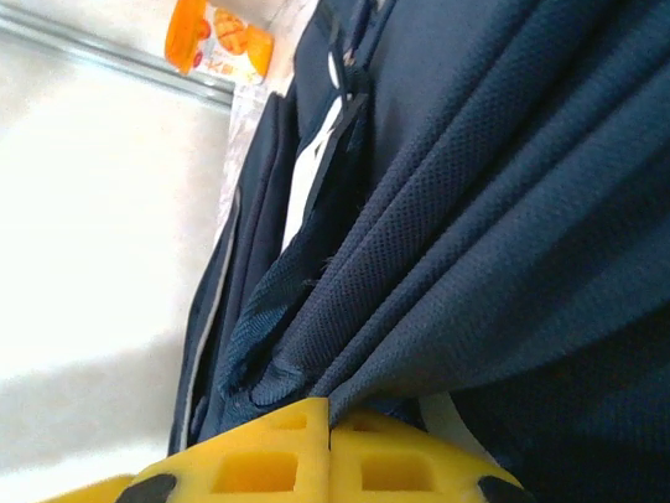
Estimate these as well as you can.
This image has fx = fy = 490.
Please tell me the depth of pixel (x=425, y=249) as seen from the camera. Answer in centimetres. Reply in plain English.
Estimated at 8.3 cm.
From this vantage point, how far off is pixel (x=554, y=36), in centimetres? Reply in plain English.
Depth: 6.8 cm.
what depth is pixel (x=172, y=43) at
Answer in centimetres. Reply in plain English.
I'd estimate 55.4 cm.
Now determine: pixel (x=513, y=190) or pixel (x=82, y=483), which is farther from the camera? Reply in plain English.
Pixel (x=82, y=483) is more distant.
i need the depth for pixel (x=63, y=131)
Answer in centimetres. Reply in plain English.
Approximately 64.8 cm.
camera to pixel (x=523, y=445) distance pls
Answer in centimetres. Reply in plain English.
Around 9.3 cm.
